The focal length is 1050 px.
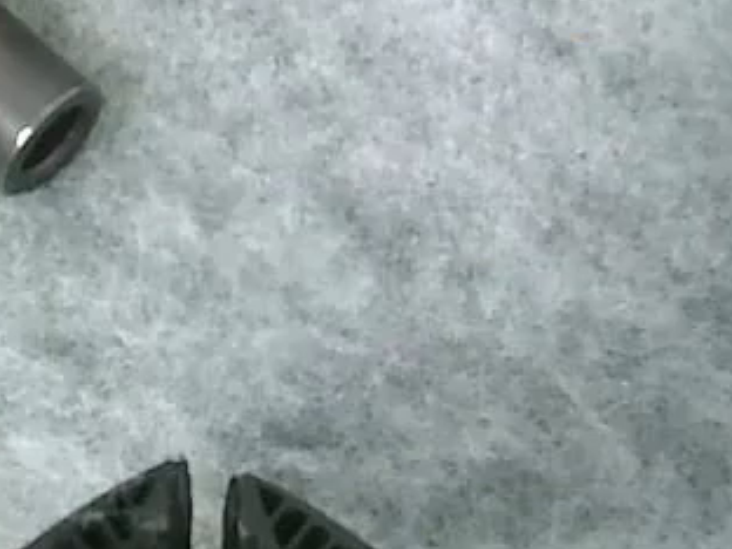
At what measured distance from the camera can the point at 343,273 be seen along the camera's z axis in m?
0.143

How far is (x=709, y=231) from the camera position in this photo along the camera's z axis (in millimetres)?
150

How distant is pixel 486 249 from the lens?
5.74 inches

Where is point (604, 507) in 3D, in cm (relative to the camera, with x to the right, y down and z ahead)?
(3.1, 3.1, 14.2)

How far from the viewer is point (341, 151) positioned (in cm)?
14.5

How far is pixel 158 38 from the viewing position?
0.145 metres

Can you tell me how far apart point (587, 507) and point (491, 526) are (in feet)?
0.043

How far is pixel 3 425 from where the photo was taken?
133 mm

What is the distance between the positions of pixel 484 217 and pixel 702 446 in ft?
0.139

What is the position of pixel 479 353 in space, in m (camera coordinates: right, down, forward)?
(0.015, 0.011, 0.143)

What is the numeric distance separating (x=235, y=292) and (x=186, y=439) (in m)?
0.021

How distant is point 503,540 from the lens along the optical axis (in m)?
0.139

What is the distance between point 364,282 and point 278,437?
2.4 cm

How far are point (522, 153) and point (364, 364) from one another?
0.037m

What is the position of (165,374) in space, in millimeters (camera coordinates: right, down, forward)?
(-26, 13, 137)

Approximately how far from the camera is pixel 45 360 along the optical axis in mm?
135

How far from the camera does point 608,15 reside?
0.503ft

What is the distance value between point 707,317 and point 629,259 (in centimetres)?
1.3
